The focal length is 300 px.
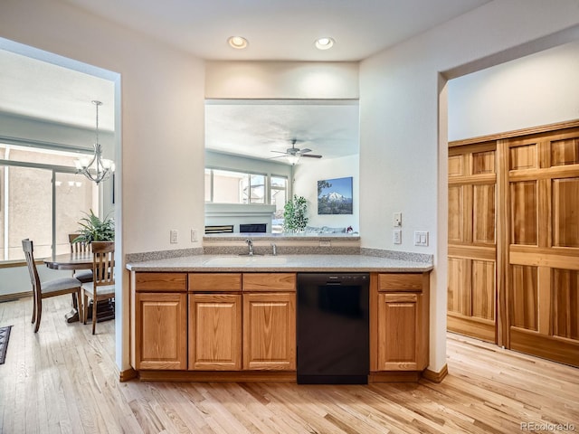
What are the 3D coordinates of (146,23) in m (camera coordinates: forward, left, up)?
(2.23, 1.08, 1.45)

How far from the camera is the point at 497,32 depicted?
197 cm

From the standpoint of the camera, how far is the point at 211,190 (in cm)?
703

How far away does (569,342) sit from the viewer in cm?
245

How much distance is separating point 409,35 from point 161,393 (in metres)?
3.29

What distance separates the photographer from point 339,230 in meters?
7.59

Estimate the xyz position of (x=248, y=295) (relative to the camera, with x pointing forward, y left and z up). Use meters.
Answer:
(2.19, 0.30, -0.58)

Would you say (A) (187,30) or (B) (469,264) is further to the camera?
(B) (469,264)

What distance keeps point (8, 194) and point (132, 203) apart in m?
3.61

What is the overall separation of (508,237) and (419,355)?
1.48m

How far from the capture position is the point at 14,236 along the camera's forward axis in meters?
4.47

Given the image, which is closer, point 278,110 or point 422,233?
point 422,233

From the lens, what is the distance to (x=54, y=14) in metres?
1.97

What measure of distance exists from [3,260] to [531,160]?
21.9 feet

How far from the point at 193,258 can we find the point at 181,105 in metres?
1.35

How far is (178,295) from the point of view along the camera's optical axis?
2186 millimetres

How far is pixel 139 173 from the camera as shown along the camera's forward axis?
237 centimetres

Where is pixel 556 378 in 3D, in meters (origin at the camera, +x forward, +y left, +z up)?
(2.26, -2.04, -1.24)

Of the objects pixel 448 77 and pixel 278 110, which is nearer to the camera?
pixel 448 77

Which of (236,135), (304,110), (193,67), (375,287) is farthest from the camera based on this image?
(236,135)

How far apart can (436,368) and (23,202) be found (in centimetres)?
585

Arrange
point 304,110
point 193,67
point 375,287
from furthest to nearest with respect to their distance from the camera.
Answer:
point 304,110 > point 193,67 > point 375,287

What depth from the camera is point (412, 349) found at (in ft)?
7.15
